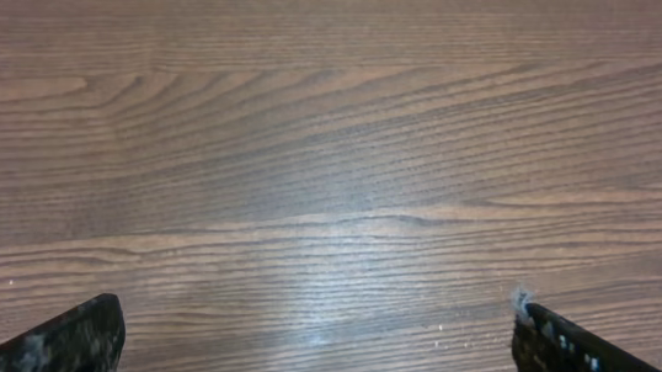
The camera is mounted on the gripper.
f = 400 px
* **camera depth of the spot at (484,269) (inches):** 11.3
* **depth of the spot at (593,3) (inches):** 15.4
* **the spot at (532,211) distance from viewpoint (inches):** 12.1
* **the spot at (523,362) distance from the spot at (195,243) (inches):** 8.6
